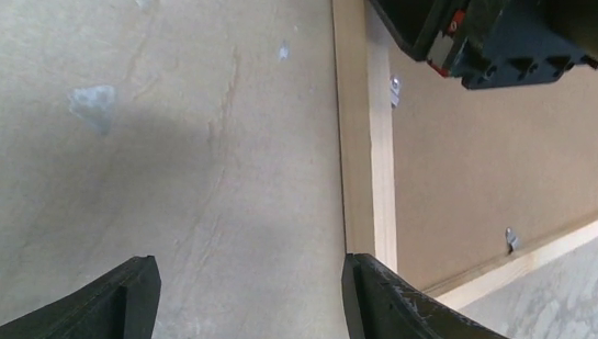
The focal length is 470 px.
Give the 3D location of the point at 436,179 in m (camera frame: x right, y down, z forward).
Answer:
(0.076, 0.006, 0.268)

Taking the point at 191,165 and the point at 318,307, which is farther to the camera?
the point at 318,307

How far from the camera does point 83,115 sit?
0.531 ft

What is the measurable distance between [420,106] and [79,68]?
0.17m

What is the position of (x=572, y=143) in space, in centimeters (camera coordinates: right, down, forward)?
(20.4, -1.9, 36.1)

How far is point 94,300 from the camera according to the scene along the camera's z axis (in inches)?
3.84

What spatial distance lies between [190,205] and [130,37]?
2.66 inches

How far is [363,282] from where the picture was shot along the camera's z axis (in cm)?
12.9

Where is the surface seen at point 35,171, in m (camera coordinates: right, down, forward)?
(-0.089, 0.001, 0.154)

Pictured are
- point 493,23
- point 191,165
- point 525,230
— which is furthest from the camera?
point 525,230

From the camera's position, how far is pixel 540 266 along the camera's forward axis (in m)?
0.33

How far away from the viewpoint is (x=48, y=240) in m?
0.16

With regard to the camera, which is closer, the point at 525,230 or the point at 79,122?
the point at 79,122

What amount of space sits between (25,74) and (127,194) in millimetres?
53

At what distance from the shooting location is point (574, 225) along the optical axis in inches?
14.80

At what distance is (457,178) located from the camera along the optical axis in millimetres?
278

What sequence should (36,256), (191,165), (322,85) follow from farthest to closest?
(322,85)
(191,165)
(36,256)

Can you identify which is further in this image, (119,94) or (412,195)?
(412,195)

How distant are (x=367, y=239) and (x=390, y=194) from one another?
0.081ft

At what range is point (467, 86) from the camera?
150 millimetres

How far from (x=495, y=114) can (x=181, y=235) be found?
0.21 meters

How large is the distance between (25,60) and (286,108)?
105 millimetres

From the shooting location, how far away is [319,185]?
229 millimetres
